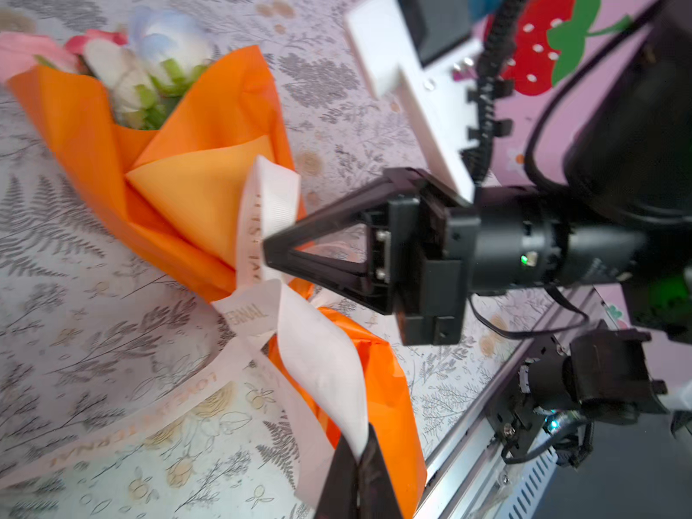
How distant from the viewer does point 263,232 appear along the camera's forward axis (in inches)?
6.53

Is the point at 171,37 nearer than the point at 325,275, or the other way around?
the point at 325,275

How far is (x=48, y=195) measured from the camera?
0.277 metres

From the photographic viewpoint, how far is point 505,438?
0.344m

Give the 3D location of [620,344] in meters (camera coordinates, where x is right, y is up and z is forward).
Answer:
(0.292, -0.085, 0.291)

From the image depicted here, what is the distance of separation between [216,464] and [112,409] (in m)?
0.091

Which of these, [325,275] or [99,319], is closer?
[325,275]

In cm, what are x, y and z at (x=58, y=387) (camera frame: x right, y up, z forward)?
(-22.0, -9.2, 22.7)

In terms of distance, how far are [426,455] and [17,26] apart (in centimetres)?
61.2

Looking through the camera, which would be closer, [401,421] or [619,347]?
[401,421]

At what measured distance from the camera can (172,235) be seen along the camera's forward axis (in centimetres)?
24.0

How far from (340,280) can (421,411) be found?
0.789 ft

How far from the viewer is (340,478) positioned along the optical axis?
0.218ft

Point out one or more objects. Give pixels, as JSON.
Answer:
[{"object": "cream ribbon", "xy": [324, 359]}]

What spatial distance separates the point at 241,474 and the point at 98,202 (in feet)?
0.754

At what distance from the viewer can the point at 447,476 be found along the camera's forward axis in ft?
1.009

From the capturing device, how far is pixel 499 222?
0.143m

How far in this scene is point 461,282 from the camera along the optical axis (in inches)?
4.91
